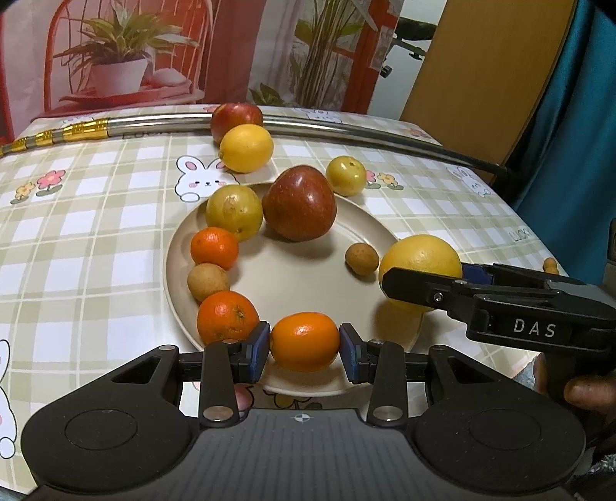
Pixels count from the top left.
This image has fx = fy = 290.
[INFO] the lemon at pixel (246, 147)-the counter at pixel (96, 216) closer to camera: counter
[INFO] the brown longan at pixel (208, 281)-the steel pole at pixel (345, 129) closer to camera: brown longan
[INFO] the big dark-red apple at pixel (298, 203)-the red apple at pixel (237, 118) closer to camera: big dark-red apple
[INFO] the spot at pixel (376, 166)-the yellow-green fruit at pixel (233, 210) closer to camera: yellow-green fruit at pixel (233, 210)
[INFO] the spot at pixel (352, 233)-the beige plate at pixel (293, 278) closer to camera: beige plate at pixel (293, 278)
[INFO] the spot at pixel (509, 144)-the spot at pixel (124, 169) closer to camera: spot at pixel (124, 169)
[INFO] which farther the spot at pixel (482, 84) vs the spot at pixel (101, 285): spot at pixel (482, 84)
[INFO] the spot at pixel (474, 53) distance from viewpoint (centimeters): 47.6
